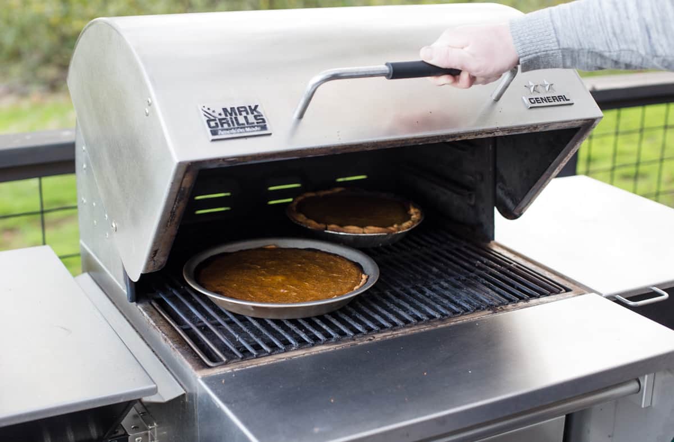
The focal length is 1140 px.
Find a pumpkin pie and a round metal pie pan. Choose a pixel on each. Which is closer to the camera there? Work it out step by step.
Pumpkin pie: pixel (280, 275), depth ~ 174.6 cm
Round metal pie pan: pixel (279, 306), depth ~ 158.3 cm
Comparison: 158.3 < 174.6
Closer: round metal pie pan
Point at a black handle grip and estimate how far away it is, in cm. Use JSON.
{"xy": [417, 70], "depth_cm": 151.9}
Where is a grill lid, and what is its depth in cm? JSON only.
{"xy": [262, 93], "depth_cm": 149.2}
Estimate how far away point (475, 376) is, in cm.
147.3
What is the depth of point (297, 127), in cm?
148.8
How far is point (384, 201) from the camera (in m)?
2.02
